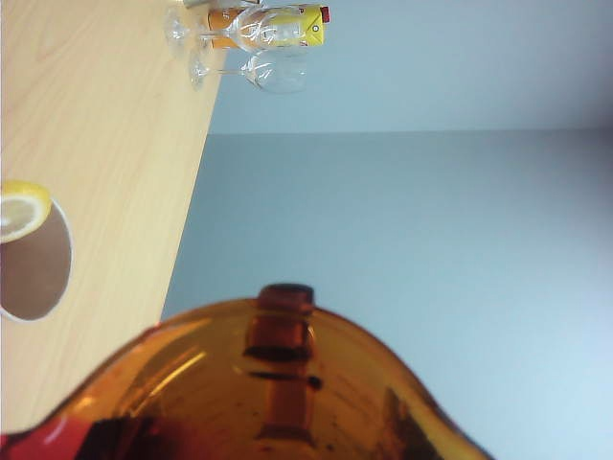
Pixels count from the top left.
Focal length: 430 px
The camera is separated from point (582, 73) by 7 feet.
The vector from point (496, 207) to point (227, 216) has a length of 4 feet.
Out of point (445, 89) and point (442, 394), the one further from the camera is point (445, 89).
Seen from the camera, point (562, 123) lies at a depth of 8 feet.
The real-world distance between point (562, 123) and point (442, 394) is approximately 5 feet.
